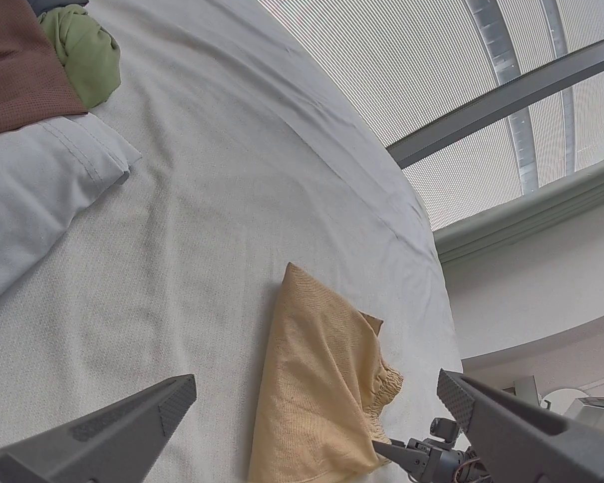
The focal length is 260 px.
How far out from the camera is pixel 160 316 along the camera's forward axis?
19.9cm

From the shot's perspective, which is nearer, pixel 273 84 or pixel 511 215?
pixel 273 84

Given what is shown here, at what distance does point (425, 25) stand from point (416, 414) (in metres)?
1.421

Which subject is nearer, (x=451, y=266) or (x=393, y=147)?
(x=393, y=147)

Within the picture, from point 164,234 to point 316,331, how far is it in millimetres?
183

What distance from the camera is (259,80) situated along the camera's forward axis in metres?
0.467

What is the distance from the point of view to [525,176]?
1.330m

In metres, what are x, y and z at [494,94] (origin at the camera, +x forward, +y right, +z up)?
(1.049, 1.001, 0.786)

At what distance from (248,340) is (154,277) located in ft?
0.371

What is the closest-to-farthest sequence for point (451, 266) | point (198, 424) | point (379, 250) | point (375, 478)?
point (198, 424)
point (375, 478)
point (379, 250)
point (451, 266)

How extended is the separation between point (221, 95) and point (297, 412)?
1.417 feet

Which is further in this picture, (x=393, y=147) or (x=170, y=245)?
(x=393, y=147)

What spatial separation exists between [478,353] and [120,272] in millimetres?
2134

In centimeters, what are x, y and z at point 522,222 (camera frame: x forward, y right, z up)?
(147.4, 155.8, 14.4)

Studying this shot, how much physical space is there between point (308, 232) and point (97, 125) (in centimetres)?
30.9

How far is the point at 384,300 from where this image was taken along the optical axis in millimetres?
527

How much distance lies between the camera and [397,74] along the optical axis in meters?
1.075

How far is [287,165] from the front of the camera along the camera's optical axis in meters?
0.430

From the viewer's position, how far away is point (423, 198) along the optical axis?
1.577m

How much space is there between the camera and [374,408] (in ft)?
1.063

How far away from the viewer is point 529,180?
4.419 ft

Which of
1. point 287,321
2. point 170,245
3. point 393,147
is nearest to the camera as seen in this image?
point 170,245

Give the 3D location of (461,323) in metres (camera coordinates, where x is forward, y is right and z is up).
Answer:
(1.722, 1.218, -0.623)
